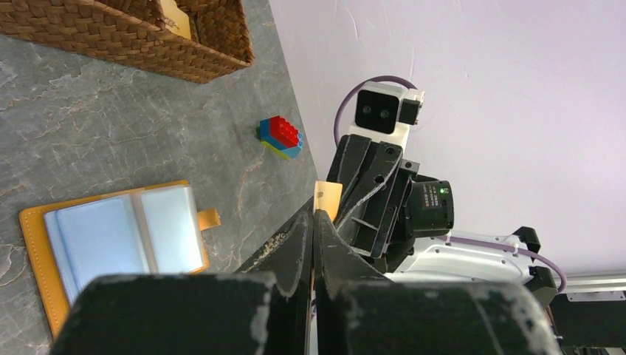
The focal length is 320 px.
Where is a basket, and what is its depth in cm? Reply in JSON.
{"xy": [111, 29], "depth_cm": 25.0}
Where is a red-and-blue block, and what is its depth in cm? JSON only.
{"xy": [281, 137], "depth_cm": 53.4}
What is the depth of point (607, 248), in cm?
69.2
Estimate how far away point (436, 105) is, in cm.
68.4
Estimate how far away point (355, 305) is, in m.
0.032
